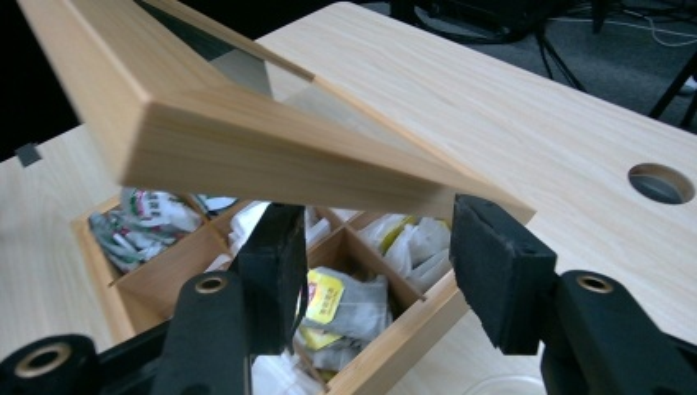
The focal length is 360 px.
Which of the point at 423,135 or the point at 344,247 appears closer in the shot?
the point at 344,247

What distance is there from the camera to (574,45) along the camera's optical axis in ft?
5.129

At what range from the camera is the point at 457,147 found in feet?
1.234

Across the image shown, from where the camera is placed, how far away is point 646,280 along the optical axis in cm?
26.8

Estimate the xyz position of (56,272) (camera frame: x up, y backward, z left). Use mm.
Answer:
(-70, -331, 272)

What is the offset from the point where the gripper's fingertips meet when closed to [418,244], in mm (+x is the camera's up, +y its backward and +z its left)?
(-24, -116, -36)

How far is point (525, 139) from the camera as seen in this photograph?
37.4 cm

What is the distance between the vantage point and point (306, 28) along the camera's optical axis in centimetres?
58.0

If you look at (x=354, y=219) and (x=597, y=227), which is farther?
(x=597, y=227)

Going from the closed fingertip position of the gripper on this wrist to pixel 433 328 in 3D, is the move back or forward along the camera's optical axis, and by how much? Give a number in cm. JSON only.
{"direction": "forward", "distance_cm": 10.4}

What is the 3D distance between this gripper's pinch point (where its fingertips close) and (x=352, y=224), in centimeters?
12.9

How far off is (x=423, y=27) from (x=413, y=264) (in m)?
1.708

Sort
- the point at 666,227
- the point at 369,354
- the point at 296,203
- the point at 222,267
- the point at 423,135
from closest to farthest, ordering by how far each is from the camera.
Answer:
the point at 296,203
the point at 369,354
the point at 222,267
the point at 666,227
the point at 423,135

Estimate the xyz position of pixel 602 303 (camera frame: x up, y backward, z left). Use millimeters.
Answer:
(-18, -61, -44)

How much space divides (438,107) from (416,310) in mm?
288

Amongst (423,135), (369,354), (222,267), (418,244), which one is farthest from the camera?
(423,135)

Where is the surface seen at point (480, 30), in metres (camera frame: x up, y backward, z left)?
(0.784, -1.674, -0.627)

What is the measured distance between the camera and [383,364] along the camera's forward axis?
18.3 cm

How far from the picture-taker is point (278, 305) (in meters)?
0.071

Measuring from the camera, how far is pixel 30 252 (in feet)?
1.147

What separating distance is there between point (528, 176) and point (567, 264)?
9.4 cm

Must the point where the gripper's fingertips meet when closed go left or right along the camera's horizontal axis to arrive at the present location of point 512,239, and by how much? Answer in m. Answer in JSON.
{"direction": "right", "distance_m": 0.025}

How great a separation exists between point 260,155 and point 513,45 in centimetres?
185.9

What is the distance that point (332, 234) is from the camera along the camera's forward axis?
0.234 m

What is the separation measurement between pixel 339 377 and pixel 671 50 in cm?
196.8

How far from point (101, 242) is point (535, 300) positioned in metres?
0.279

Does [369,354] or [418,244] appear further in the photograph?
[418,244]
